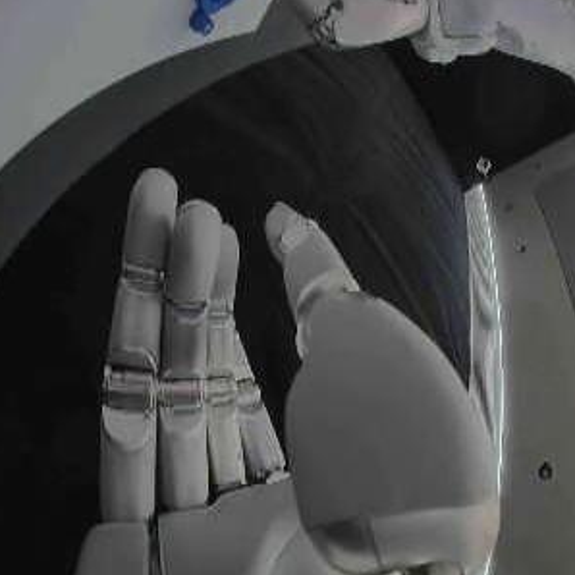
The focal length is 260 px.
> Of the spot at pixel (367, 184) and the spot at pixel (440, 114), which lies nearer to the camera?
the spot at pixel (367, 184)
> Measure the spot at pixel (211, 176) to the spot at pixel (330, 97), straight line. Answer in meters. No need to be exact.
0.9 meters
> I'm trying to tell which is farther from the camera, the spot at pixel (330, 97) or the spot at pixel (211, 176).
the spot at pixel (330, 97)
